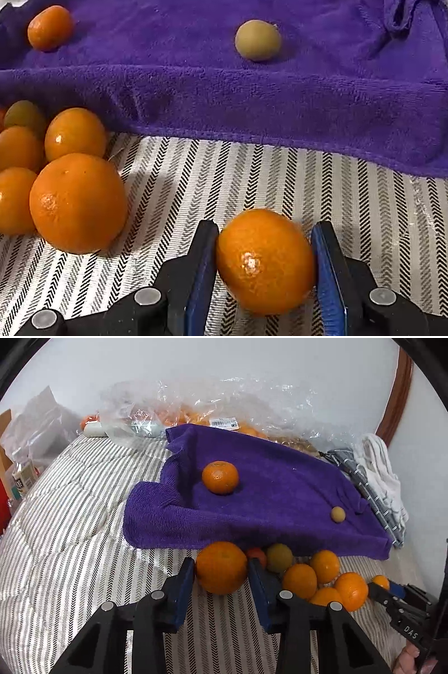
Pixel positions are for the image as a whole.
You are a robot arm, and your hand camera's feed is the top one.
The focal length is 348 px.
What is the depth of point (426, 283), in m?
0.111
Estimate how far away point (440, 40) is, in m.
0.148
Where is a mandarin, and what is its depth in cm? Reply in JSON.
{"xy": [265, 261], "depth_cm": 9.4}
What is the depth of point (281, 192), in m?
0.144
